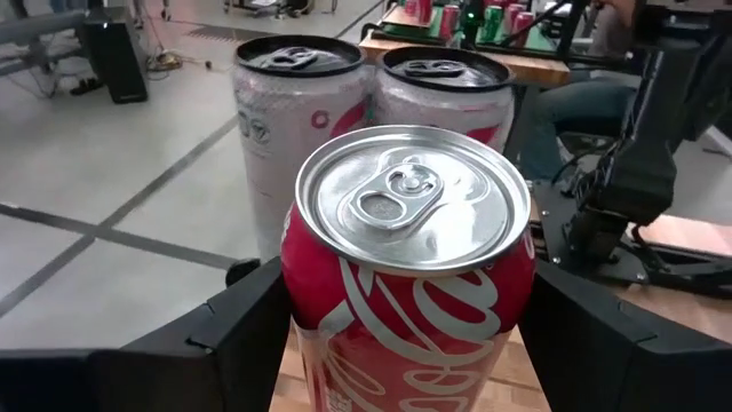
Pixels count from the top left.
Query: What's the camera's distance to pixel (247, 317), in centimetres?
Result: Around 7 cm.
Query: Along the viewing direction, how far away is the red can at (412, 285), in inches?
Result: About 3 in.
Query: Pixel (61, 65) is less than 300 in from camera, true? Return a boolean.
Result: True
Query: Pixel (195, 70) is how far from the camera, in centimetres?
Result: I'd say 343 cm.
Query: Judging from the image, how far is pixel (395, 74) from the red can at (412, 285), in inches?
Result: It's about 4 in.
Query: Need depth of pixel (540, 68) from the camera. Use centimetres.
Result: About 131 cm.
